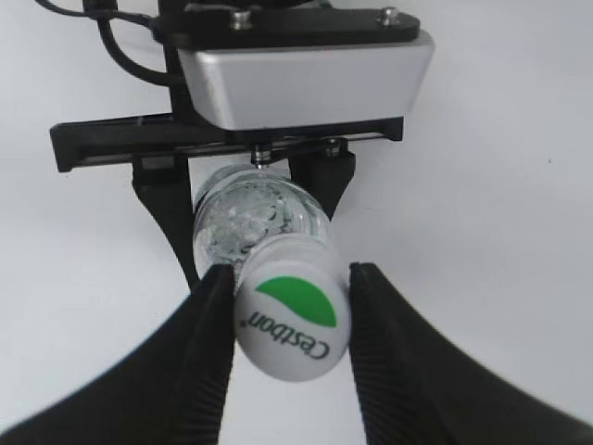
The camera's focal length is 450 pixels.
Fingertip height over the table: 6.8 inches
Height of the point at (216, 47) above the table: 6.5 inches
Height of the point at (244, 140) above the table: 3.9 inches
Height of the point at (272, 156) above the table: 3.6 inches
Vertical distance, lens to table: 11.5 inches
